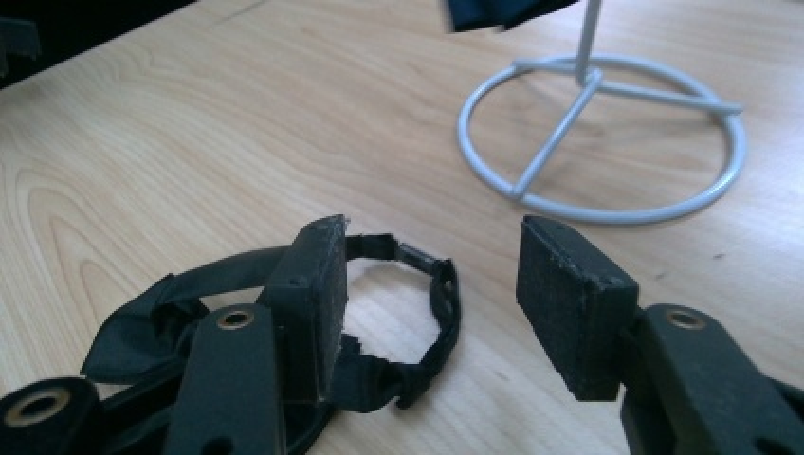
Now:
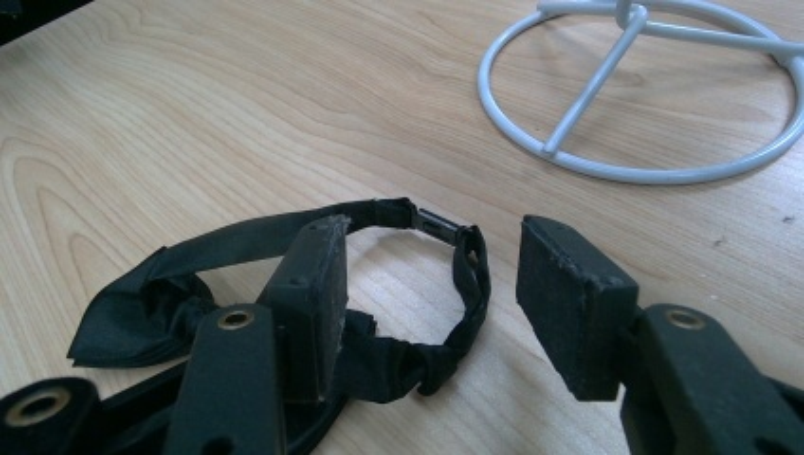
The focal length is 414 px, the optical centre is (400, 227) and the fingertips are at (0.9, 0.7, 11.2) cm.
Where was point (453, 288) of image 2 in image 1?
[429, 314]
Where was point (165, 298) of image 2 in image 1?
[172, 320]
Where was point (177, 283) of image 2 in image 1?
[183, 307]
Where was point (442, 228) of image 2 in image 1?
[421, 261]
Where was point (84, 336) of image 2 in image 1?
[96, 354]
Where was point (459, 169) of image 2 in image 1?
[439, 208]
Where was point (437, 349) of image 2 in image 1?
[413, 368]
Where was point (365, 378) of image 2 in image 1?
[349, 389]
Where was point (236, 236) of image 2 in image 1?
[237, 264]
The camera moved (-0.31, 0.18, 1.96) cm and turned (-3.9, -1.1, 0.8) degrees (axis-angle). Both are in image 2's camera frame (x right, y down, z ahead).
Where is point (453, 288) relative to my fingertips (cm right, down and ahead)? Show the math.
Match in image 1: (429, 314)
Lens distortion: small
With the camera's turn undone = (429, 314) rotated by (3.9, 1.1, -0.8) degrees = (438, 285)
Shift in x = 438 − 453 = -15 px
Pixels from centre = 438 − 400 = 38 px
Depth = (focal length × move right − pixels from centre × move ahead) ÷ shift = (414 × (-0.31) − 38 × 1.96) ÷ (-15) = (-128.34 − 74.48) ÷ (-15) = -202.82 ÷ (-15) = 13.5 cm
Right of the camera = (x − centre x) × depth ÷ focal length = (453 − 400) × 13.5 ÷ 414 = 1.7 cm
Down from the camera = (y − centre y) × depth ÷ focal length = (288 − 227) × 13.5 ÷ 414 = 2.0 cm
Offset = (right, down, depth) − fingertips = (1.7, 2.0, 13.5) − (0.9, 0.7, 11.2) = (0.8, 1.3, 2.3) cm
Between the fingers? no
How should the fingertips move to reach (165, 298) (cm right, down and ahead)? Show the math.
Match in image 1: (172, 320)
Lens distortion: small
With the camera's turn undone = (172, 320) rotated by (3.9, 1.1, -0.8) degrees = (186, 293)
Shift in x = 186 − 165 = 21 px
Pixels from centre = 186 − 400 = -214 px
Depth = (focal length × move right − pixels from centre × move ahead) ÷ shift = (414 × (-0.31) − (-214) × 1.96) ÷ 21 = (-128.34 − (-419.44)) ÷ 21 = 291.1 ÷ 21 = 13.9 cm
Right of the camera = (x − centre x) × depth ÷ focal length = (165 − 400) × 13.9 ÷ 414 = -7.9 cm
Down from the camera = (y − centre y) × depth ÷ focal length = (298 − 227) × 13.9 ÷ 414 = 2.4 cm
Offset = (right, down, depth) − fingertips = (-7.9, 2.4, 13.9) − (0.9, 0.7, 11.2) = (-8.8, 1.7, 2.7) cm
Between the fingers? no
